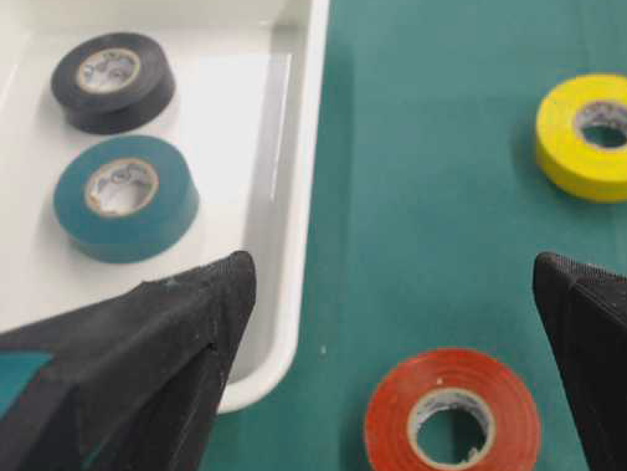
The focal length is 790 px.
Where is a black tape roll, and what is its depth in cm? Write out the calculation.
Pixel: (114, 81)
Endpoints: (61, 104), (166, 62)
Apparent size = sqrt((166 - 61)^2 + (104 - 62)^2) = 113 px
Real size: about 6.4 cm
Depth = focal length * real size / apparent size = 790 * 6.4 / 113 = 44.7 cm
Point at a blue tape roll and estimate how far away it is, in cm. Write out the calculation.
Pixel: (126, 196)
Endpoints: (66, 229), (188, 168)
Apparent size = sqrt((188 - 66)^2 + (229 - 168)^2) = 136 px
Real size: about 6.9 cm
Depth = focal length * real size / apparent size = 790 * 6.9 / 136 = 40.1 cm
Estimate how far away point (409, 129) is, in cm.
45.3
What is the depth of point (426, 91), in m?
0.47
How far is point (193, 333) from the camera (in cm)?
12.8
